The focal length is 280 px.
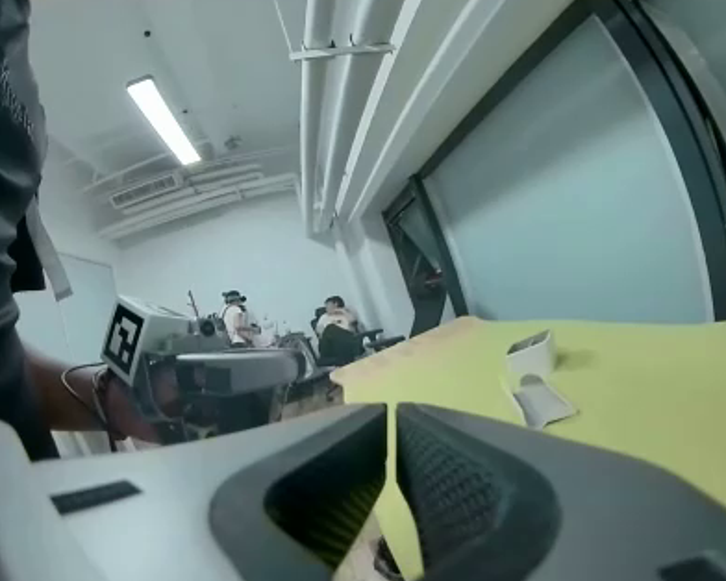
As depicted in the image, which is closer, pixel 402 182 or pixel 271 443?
pixel 271 443

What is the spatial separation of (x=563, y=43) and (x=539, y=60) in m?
0.127

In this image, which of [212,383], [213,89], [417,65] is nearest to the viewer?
[212,383]

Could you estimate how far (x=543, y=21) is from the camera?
59.9 centimetres

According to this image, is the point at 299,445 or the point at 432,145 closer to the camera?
the point at 299,445

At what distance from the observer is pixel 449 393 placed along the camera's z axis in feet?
2.358

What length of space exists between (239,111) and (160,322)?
3.155m

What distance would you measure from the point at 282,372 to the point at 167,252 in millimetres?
3967

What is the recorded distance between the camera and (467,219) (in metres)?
1.702

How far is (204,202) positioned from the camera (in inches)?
123.22

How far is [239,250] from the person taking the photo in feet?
11.314

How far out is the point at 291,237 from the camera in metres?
3.593

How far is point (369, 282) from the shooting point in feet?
10.788

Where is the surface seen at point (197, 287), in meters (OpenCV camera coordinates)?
(-2.100, -0.005, 3.298)

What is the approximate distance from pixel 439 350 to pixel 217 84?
2846mm

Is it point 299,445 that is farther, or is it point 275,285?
point 275,285

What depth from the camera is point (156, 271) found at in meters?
3.200

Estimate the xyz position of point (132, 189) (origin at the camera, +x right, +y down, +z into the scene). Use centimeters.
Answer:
(-266.3, -108.0, 259.7)

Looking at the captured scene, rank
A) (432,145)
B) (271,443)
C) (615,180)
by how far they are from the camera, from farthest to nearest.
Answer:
(432,145) > (615,180) > (271,443)

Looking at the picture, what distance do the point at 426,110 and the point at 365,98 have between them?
325 millimetres

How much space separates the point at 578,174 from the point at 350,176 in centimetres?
171.5

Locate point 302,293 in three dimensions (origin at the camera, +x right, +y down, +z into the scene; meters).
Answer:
(-0.771, 0.041, 3.551)

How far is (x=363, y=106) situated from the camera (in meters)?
1.285
